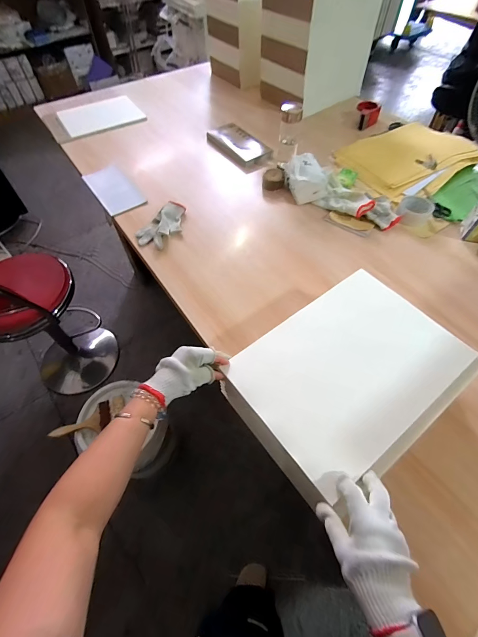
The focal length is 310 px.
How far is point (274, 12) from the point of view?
1113 millimetres

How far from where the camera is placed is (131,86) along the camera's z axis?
1.440 metres

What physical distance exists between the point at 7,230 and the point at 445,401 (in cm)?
244.4

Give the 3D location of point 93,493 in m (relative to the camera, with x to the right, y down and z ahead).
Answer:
(-0.171, 0.205, 0.363)

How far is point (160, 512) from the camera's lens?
3.792 ft

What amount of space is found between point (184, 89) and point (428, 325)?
1513mm

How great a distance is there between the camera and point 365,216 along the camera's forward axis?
88.6cm

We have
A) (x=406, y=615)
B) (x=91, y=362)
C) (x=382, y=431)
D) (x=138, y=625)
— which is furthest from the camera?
(x=91, y=362)

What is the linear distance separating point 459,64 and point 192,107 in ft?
5.036

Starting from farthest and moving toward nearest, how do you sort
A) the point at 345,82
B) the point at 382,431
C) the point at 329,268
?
the point at 345,82
the point at 329,268
the point at 382,431

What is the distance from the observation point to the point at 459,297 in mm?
732

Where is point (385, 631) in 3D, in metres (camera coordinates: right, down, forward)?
(0.144, 0.307, 0.304)

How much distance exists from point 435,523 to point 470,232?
0.708 meters

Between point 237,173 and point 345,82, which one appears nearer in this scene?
point 237,173

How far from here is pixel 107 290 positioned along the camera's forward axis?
175.9cm

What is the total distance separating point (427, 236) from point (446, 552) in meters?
0.727

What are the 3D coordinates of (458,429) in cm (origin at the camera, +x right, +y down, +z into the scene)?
(39.5, 19.9, 55.7)

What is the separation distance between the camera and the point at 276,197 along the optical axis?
970 mm

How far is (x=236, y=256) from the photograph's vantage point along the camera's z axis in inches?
33.95

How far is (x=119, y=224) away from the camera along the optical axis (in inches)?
36.51

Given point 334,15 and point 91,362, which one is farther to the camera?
point 91,362

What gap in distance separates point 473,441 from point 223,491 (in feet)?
2.908

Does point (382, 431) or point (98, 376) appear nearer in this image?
point (382, 431)
